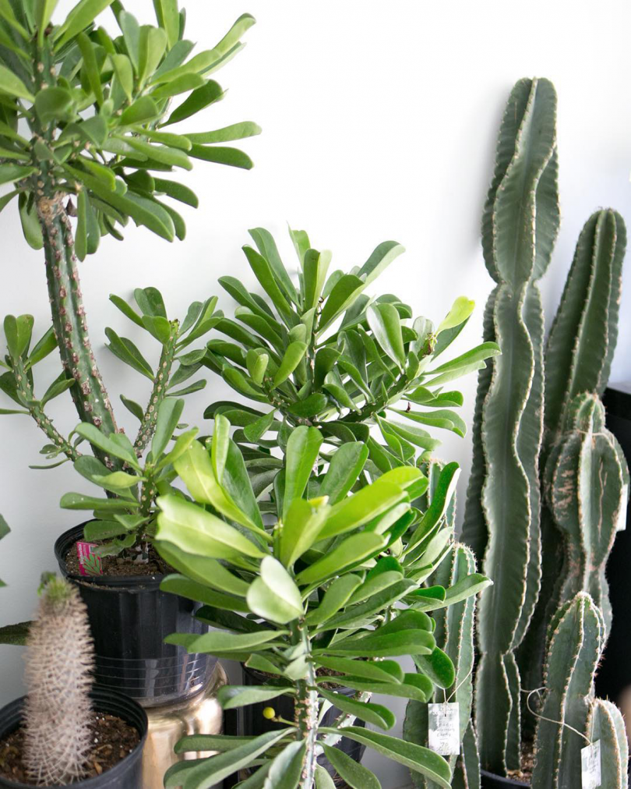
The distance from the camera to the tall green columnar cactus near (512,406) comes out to 182 cm.
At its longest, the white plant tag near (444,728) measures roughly 8 cm.
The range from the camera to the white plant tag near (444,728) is 155 cm.
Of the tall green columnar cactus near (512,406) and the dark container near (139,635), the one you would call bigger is the tall green columnar cactus.
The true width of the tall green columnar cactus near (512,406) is 10 cm.
